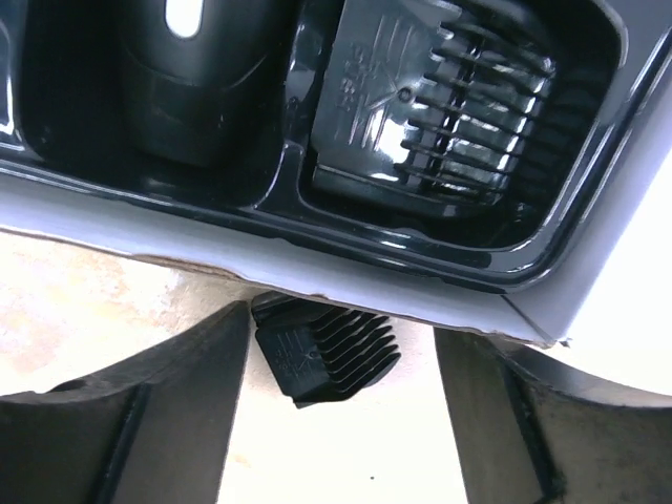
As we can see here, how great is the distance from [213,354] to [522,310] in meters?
0.077

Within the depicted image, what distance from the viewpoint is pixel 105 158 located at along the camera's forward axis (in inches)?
3.16

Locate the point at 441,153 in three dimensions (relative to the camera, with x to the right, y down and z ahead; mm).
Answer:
(21, -23, 91)

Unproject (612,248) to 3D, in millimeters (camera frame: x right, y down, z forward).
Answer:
(59, -2, 90)

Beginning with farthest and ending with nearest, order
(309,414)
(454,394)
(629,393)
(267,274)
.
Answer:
(309,414)
(454,394)
(267,274)
(629,393)

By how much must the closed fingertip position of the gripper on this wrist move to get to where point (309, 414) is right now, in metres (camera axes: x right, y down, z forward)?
(-0.014, 0.049, 0.028)

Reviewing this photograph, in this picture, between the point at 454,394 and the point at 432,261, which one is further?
the point at 454,394

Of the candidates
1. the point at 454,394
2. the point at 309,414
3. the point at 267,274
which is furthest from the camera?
the point at 309,414

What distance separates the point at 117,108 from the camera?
0.082 metres

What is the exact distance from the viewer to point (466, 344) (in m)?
0.106

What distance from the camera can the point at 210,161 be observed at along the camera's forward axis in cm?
9.0

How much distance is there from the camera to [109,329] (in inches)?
5.88

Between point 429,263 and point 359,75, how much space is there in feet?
0.138

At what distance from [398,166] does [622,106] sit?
0.046 m

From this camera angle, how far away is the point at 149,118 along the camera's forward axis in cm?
8.5

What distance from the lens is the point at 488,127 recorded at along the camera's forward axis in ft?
0.296

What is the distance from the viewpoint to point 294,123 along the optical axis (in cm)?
8.6

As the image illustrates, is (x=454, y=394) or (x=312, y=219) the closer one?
(x=312, y=219)

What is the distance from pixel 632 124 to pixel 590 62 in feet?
0.050

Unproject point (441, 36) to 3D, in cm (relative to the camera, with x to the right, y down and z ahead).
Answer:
(1.9, -4.4, 8.1)

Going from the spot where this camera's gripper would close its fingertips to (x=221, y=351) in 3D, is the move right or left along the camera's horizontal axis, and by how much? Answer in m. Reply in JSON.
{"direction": "left", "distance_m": 0.032}

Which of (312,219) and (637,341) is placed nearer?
(312,219)

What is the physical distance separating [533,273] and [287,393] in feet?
0.342

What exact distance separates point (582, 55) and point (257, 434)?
174 millimetres

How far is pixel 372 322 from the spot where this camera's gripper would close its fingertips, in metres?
0.015

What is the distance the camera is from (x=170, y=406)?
8.0cm

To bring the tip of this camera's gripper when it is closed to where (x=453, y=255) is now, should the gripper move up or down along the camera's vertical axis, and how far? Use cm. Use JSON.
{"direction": "up", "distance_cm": 1.9}
